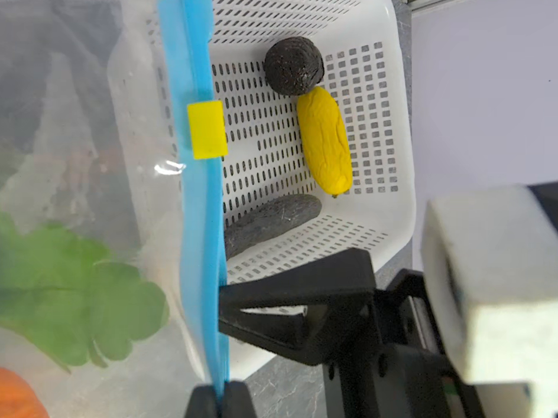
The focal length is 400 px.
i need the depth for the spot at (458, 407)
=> 0.144 meters
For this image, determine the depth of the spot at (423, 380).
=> 0.146 meters
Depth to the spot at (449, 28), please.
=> 0.774 meters
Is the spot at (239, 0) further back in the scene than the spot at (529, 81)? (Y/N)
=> N
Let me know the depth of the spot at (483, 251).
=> 0.091 meters
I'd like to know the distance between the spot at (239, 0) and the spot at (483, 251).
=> 0.277 meters
